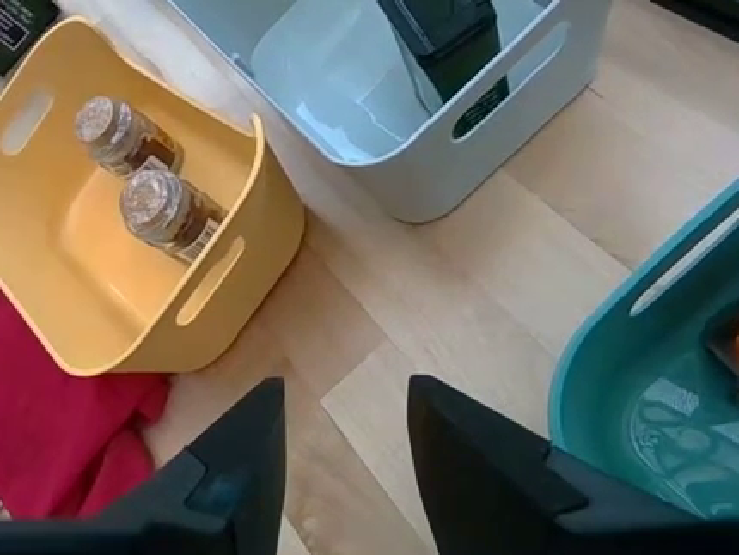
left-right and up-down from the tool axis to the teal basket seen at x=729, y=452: 15 cm to the right; 6 cm down
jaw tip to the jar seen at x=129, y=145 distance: 27 cm
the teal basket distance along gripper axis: 7 cm
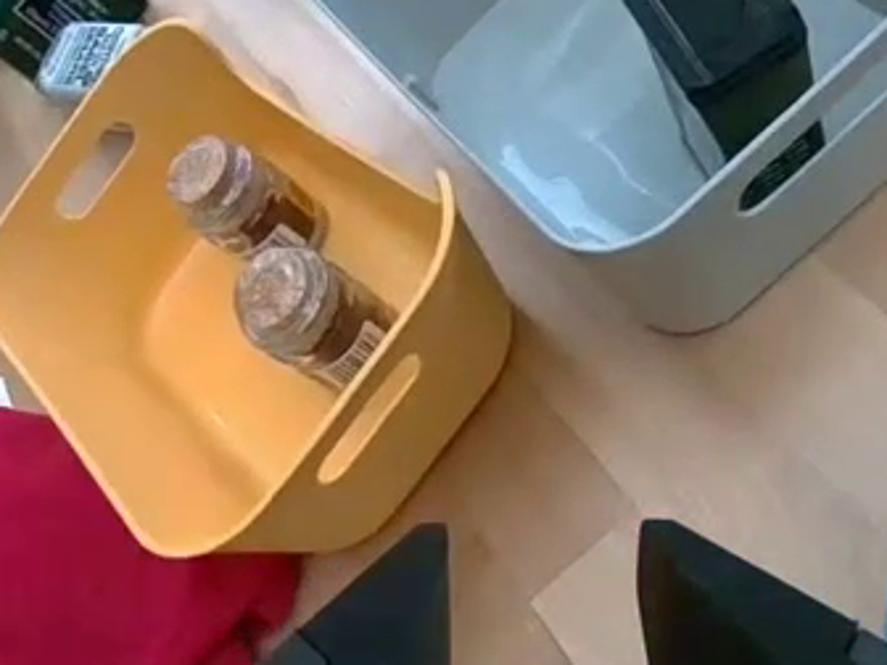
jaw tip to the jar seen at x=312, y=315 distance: 20 cm
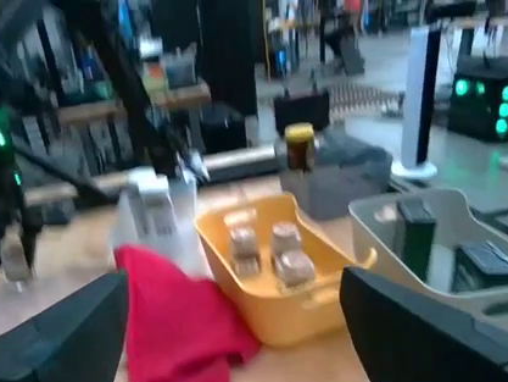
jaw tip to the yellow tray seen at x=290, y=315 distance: 29 cm
